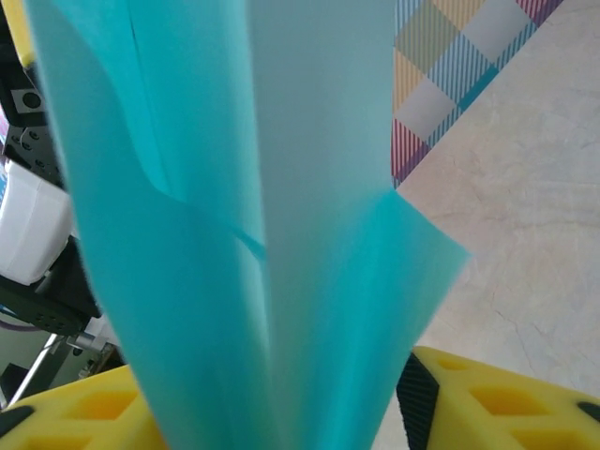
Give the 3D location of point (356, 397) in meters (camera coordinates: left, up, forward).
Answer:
(-0.012, -0.034, 0.073)

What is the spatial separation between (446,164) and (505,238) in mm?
205

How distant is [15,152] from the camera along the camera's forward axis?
25.1cm

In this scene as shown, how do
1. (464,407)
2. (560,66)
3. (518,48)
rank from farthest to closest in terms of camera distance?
(518,48) → (560,66) → (464,407)

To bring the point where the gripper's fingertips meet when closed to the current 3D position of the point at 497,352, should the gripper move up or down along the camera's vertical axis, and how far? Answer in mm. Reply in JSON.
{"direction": "down", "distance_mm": 91}

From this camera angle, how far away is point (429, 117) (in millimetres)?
695

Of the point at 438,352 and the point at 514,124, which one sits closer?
the point at 438,352

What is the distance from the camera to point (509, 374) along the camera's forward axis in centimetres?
7.1

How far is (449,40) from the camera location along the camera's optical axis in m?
0.635

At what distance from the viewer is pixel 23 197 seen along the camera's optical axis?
294 mm

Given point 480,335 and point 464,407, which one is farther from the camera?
point 480,335

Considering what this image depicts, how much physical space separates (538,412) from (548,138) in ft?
1.607

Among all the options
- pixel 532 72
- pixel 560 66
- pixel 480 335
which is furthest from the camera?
pixel 532 72

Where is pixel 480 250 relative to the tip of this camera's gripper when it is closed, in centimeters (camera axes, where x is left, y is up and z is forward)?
(-22.3, 0.5, 35.3)

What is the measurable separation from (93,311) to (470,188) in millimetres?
515

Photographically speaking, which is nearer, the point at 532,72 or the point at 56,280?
the point at 56,280

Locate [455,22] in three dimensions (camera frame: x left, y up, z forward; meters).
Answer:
(-0.272, 0.348, 0.621)

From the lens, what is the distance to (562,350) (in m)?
0.315

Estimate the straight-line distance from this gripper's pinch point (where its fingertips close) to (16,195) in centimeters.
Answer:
30.8

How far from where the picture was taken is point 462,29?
62.8cm

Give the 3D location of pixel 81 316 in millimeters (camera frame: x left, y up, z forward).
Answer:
(250, -105, 426)

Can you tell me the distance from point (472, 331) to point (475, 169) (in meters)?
0.246

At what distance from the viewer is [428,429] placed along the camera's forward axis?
72 millimetres

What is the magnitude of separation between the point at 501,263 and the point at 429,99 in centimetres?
38.5

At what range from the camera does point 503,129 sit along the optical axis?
0.521 metres

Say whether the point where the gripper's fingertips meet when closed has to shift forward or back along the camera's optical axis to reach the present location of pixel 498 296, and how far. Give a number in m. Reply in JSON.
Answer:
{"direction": "forward", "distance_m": 0.300}
